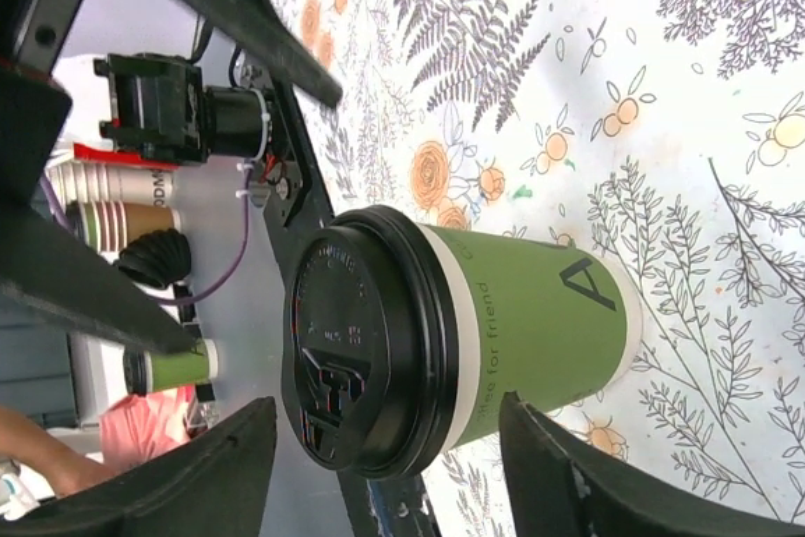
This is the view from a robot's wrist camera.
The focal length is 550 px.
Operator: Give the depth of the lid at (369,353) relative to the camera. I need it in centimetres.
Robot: 15.8 centimetres
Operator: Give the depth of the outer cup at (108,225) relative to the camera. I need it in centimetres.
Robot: 88.0 centimetres
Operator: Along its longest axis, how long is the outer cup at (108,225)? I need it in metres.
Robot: 0.158 metres
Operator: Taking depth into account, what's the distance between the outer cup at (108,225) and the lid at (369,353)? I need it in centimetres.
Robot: 87.2 centimetres
